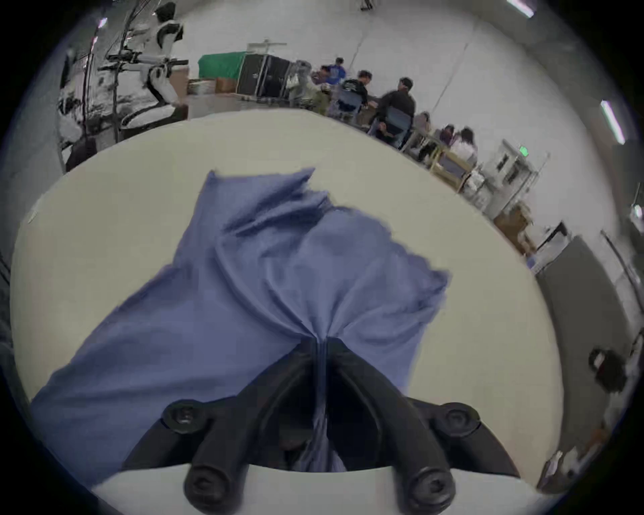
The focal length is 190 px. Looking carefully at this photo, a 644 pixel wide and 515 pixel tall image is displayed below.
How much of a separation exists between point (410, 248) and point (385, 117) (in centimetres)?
269.0

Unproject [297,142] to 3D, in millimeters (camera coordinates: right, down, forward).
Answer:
(-69, -328, 475)

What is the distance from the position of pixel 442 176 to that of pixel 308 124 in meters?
2.30

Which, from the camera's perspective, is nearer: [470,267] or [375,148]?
[470,267]

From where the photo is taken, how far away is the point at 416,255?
285mm

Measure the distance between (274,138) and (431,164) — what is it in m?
2.58

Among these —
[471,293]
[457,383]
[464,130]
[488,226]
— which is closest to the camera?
[457,383]

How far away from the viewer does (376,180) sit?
17.97 inches

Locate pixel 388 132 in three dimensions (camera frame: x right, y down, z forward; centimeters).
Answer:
(93.5, -179.2, 222.0)

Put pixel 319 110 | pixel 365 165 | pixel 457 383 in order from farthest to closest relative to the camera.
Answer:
pixel 319 110 > pixel 365 165 > pixel 457 383

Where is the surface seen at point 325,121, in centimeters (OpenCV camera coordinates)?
(2.0, -76.6, 89.0)

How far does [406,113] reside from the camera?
1.92 metres

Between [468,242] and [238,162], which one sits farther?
[468,242]

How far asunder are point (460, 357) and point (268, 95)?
5589 mm

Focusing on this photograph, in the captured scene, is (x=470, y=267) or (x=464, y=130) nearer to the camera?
(x=470, y=267)

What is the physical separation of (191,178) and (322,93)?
3946 millimetres

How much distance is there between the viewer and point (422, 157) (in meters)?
3.35

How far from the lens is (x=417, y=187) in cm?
57.7

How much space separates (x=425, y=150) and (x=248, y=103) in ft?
13.97

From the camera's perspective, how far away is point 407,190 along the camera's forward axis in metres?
0.51

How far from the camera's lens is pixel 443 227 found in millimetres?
434

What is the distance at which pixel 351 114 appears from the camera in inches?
95.94

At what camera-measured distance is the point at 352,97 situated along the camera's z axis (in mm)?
2183
